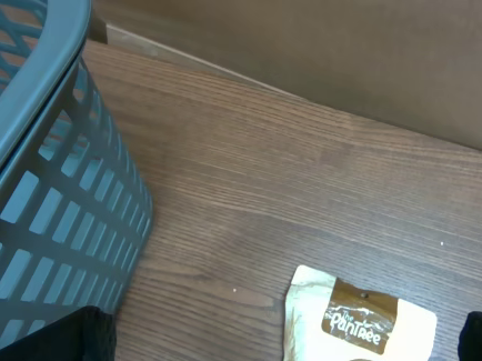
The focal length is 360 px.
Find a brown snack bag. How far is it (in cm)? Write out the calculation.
Pixel: (360, 333)
Edges: (284, 332), (430, 353)
Apparent size = √((430 − 284)² + (353 − 332)²) = 148 px
Physical size ≈ 14.8 cm
Distance from the camera = focal length × physical size / apparent size = 360 × 14.8 / 148 = 36.0 cm
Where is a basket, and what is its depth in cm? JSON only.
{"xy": [39, 199], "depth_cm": 18.6}
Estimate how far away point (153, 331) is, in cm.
37.7
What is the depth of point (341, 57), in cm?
42.7
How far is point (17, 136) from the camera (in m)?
0.14
